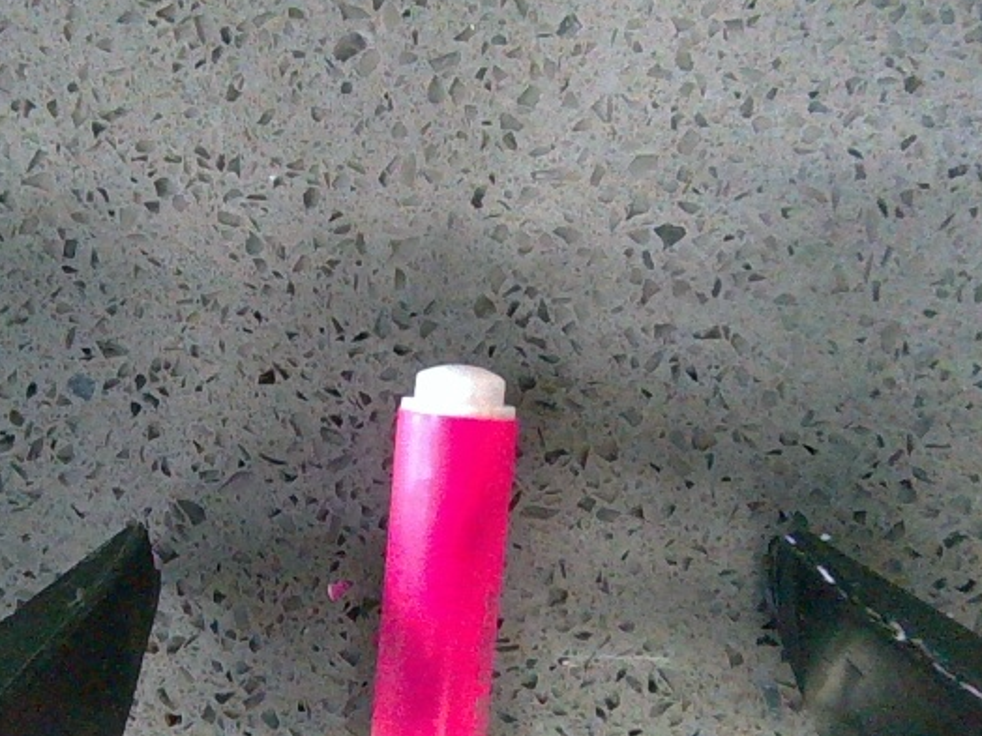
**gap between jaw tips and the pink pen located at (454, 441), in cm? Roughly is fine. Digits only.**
2

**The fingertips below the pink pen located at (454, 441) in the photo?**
yes

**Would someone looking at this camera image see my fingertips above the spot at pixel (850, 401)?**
no

